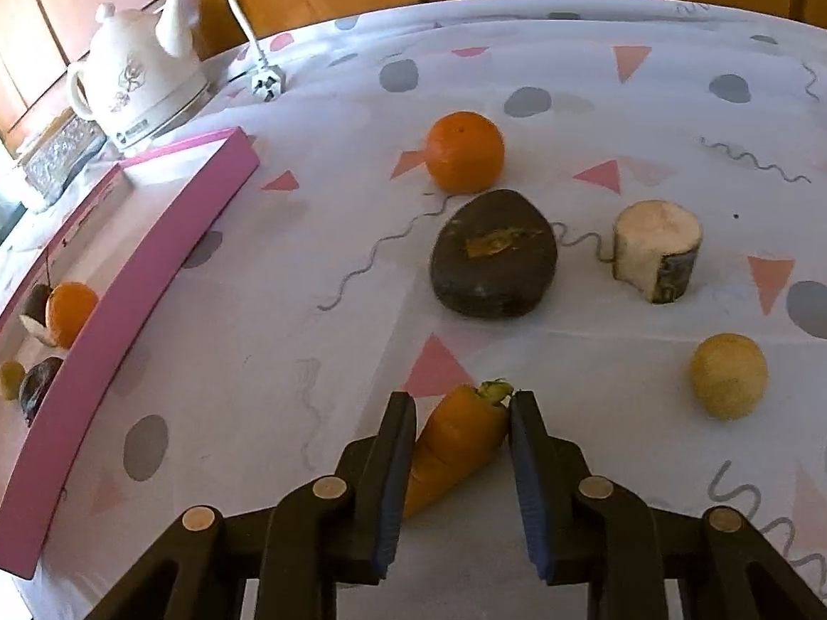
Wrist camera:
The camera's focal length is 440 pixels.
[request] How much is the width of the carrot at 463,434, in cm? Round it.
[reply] 2
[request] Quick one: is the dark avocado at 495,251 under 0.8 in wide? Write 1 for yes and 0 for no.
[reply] 0
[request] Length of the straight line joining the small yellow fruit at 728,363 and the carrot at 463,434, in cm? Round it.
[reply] 8
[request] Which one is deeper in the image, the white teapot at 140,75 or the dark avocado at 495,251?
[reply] white teapot
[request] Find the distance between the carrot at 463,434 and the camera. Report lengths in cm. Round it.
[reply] 11
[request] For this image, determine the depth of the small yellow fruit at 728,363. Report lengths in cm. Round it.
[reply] 11
